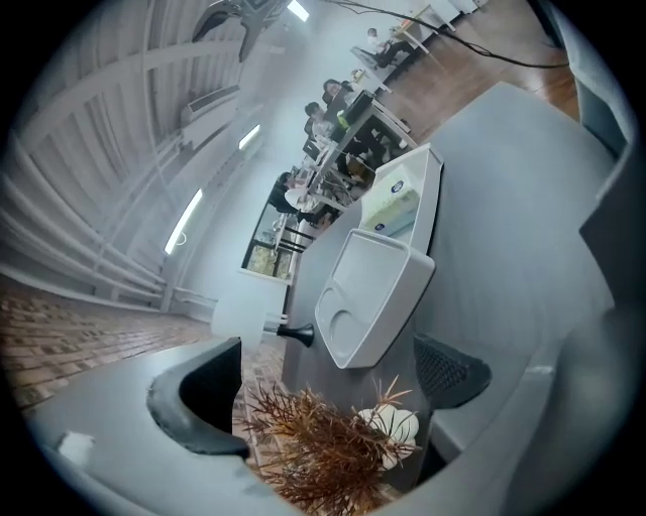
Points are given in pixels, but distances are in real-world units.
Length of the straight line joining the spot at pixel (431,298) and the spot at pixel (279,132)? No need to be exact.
approx. 532 cm
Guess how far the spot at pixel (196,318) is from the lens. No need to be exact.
approx. 253 cm
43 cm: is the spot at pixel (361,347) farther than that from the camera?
no
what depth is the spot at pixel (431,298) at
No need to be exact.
approx. 23 cm
